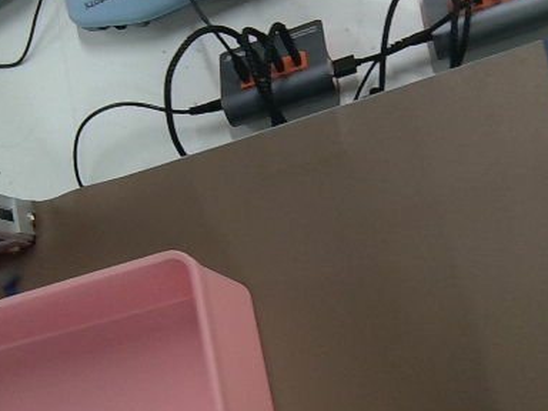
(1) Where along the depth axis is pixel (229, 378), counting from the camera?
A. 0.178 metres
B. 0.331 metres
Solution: B
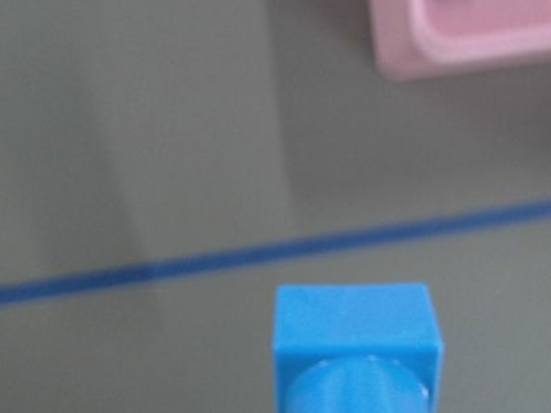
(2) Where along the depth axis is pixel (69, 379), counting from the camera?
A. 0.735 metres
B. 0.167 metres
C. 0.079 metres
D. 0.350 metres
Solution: D
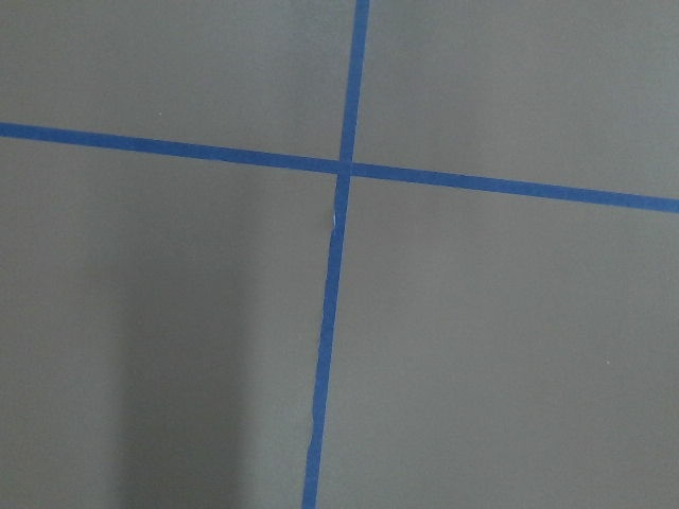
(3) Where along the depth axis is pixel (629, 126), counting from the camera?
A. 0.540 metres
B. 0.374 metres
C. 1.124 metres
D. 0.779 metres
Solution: B
